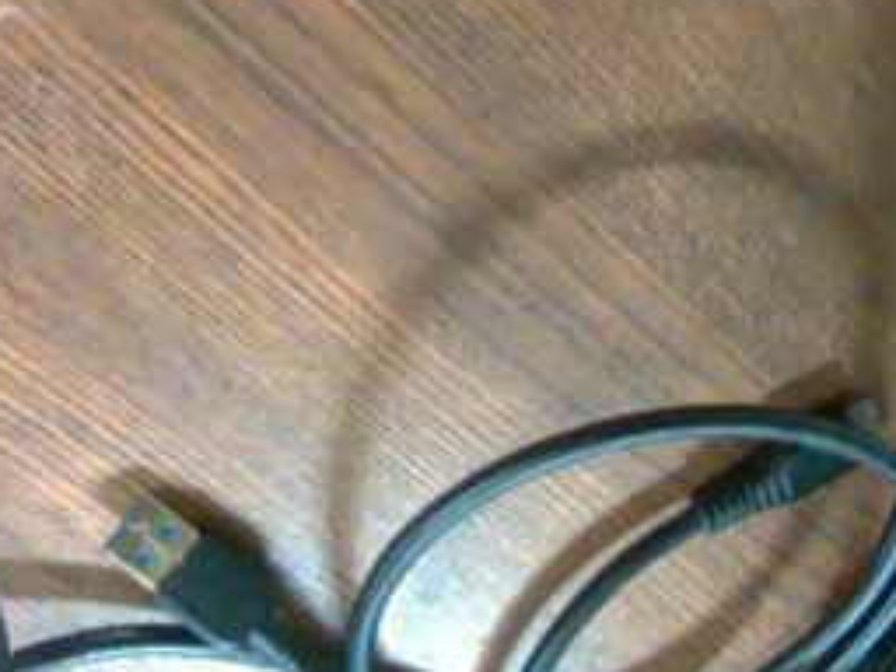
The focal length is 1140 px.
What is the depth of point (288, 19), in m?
0.192
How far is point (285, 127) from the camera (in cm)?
19.6
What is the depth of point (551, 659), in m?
0.238
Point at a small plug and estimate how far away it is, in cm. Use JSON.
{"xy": [204, 579], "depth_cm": 20.8}
